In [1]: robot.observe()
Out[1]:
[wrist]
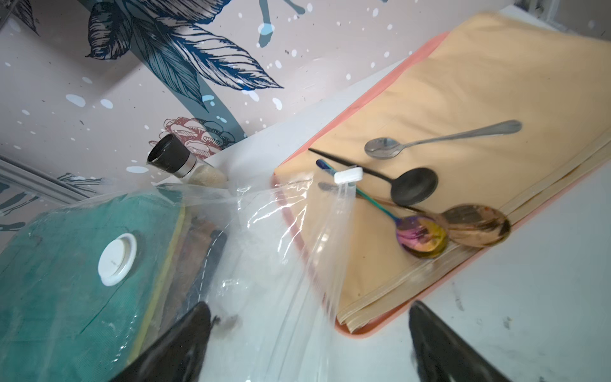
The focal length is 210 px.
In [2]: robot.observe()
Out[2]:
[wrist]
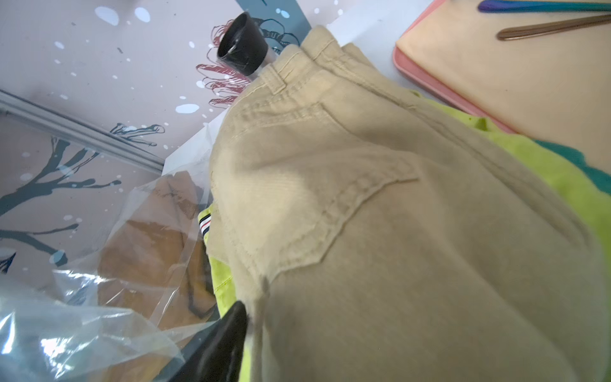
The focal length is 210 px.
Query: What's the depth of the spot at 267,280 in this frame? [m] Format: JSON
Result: {"estimate_m": 0.106}
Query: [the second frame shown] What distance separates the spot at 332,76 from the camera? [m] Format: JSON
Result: {"estimate_m": 0.180}
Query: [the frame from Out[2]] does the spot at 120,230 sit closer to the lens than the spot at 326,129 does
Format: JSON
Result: {"estimate": false}
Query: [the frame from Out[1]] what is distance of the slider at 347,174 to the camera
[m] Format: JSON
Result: {"estimate_m": 0.236}
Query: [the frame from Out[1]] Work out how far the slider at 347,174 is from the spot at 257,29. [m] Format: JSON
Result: {"estimate_m": 0.337}
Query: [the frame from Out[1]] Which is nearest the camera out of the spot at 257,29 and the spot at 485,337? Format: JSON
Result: {"estimate": "spot at 485,337"}
